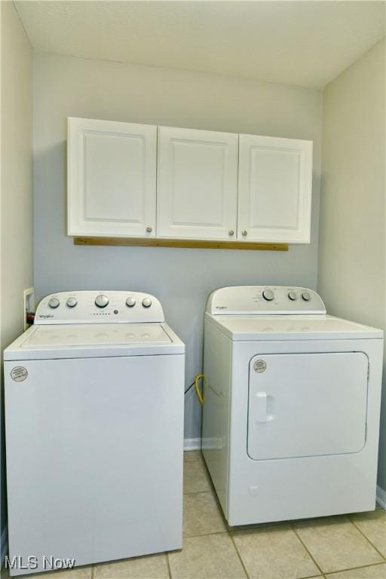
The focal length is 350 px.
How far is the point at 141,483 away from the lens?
55.2 inches

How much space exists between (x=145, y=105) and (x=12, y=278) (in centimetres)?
130

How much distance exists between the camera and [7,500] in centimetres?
133

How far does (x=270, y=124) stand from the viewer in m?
2.28

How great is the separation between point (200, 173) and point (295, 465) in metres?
1.54

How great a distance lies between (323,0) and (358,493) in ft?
7.48

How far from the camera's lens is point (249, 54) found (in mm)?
1957

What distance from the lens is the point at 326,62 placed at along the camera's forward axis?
2035mm

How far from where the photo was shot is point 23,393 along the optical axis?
129 centimetres

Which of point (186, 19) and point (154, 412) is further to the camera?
point (186, 19)

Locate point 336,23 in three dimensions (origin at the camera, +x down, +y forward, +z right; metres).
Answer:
(-1.30, 1.70, 0.70)

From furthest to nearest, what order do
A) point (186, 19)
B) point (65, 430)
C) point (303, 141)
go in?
point (303, 141)
point (186, 19)
point (65, 430)

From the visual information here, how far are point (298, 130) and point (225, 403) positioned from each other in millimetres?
1831

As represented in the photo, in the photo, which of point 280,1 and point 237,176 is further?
point 237,176

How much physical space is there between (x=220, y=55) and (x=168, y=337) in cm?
162

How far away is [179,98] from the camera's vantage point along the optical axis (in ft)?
7.06

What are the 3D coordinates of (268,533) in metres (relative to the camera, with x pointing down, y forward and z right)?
(1.13, 1.61, 0.35)

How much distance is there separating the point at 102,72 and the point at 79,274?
47.3 inches

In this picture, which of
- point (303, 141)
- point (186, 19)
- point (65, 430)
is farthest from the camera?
point (303, 141)

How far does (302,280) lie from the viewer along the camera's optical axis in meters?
2.40

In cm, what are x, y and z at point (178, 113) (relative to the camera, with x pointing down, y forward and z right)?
(-109, 216, -9)

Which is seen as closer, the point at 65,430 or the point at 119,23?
the point at 65,430

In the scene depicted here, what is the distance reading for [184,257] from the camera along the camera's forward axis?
2215mm
